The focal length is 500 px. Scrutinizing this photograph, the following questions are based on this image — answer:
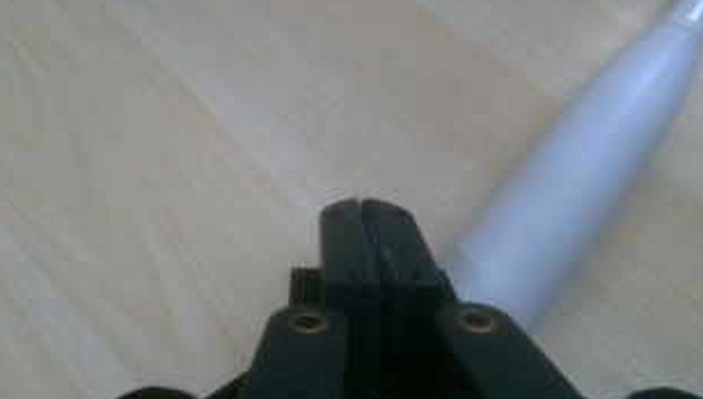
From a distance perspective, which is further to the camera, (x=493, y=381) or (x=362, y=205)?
(x=362, y=205)

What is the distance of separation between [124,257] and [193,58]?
7.2 centimetres

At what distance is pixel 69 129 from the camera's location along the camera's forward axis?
0.495ft

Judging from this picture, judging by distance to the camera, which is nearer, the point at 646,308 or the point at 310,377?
the point at 310,377

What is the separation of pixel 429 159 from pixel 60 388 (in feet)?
0.379

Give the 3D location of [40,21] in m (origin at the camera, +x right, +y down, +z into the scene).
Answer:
(-0.112, -0.064, 0.171)

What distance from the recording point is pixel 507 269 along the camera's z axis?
0.102 m

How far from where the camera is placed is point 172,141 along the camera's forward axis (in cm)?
15.0

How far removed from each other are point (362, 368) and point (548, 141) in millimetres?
98

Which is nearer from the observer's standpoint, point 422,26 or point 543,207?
point 543,207

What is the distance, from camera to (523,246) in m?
0.106

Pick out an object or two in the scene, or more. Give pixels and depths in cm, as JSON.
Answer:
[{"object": "toothbrush", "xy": [585, 161], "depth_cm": 13.8}]

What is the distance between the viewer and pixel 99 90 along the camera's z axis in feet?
0.518

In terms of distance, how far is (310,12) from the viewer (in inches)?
6.87

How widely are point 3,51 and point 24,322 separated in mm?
100

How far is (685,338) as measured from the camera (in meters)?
0.127

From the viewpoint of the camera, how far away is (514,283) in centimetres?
10.1

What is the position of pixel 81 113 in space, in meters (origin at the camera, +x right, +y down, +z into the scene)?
(-0.087, -0.028, 0.154)
